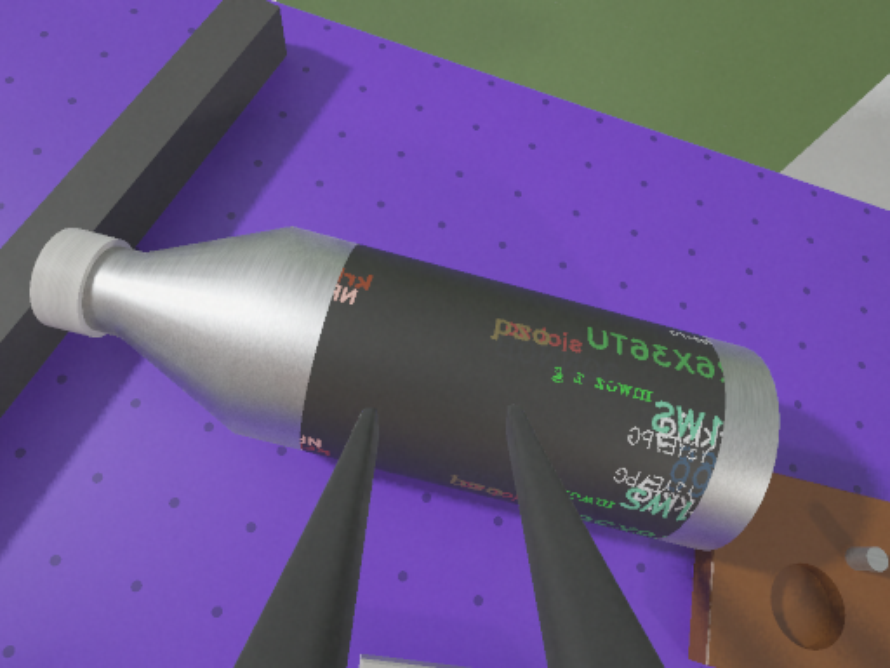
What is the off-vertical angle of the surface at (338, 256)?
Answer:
57°
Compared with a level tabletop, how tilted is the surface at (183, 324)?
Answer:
36°
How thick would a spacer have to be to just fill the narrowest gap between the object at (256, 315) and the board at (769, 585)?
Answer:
14 millimetres
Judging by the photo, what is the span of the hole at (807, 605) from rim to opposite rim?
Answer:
26 millimetres
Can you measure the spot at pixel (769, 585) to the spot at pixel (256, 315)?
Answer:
180 millimetres
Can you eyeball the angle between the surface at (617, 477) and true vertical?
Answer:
46°
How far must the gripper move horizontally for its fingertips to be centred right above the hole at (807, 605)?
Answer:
135 millimetres
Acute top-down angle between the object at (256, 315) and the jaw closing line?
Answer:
14°
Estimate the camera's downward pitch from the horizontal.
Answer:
69°
